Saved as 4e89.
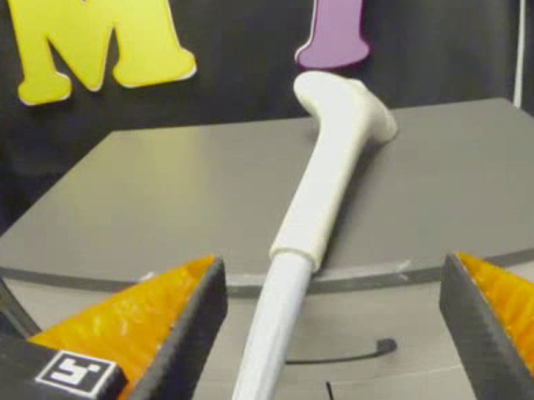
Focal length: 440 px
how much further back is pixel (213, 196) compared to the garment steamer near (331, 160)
Around 5.6 cm.
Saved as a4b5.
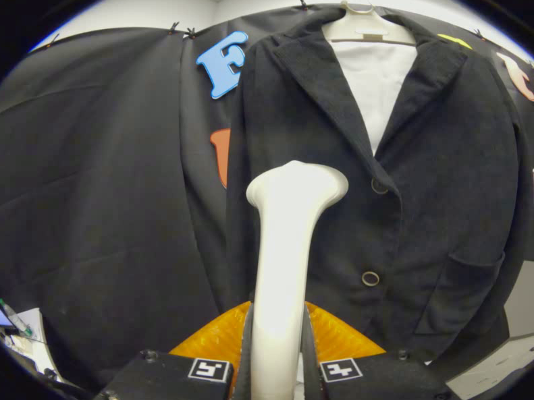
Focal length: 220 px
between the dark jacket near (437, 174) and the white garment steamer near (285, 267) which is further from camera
The dark jacket.
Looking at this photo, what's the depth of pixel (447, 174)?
Around 17.0 cm.
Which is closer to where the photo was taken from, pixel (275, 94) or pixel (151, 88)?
Pixel (275, 94).
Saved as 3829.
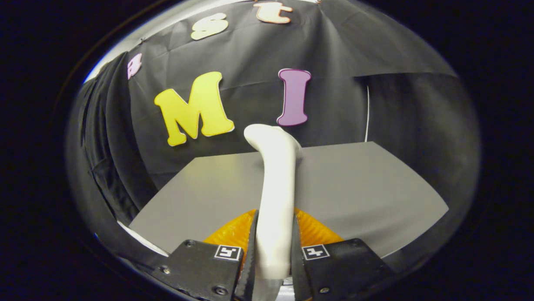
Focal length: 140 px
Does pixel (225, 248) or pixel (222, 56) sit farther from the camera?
Pixel (222, 56).
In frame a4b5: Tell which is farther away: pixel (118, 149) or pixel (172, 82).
Pixel (172, 82).
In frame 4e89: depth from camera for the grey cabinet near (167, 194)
Around 35.4 cm.
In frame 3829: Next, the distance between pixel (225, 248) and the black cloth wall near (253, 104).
Around 56.2 cm.
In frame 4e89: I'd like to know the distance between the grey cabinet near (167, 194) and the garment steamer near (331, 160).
Around 14.3 cm.
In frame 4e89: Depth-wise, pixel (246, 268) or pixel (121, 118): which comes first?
Pixel (246, 268).
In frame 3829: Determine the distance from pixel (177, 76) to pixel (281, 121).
Around 56.7 cm.
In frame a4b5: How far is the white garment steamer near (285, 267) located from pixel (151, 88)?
Around 94.2 cm.
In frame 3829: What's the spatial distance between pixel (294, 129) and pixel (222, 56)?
Around 50.1 cm.
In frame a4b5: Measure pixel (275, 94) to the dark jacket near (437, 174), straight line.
Around 22.5 cm.
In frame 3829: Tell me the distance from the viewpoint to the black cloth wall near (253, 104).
Around 54.6 cm.
